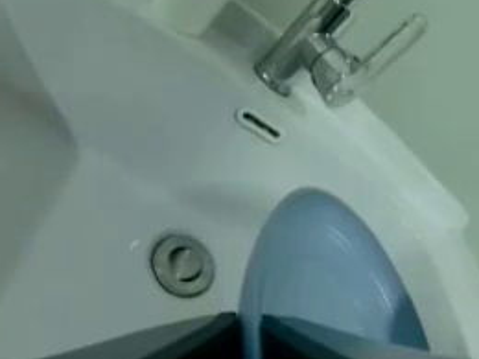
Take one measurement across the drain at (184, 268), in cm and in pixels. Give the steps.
True size ~ 6.6 cm
Endpoints: (157, 241), (206, 289)
Size in pixels = sqrt((206 - 157)**2 + (289 - 241)**2) = 69 px
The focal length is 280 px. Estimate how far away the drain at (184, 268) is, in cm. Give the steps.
Depth = focal length * true size / size in pixels = 280 * 6.6 / 69 = 26.8 cm
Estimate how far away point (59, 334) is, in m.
0.16
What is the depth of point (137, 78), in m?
0.22
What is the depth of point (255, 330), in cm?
9.9
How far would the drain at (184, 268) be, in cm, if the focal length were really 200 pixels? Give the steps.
Depth = focal length * true size / size in pixels = 200 * 6.6 / 69 = 19.1 cm
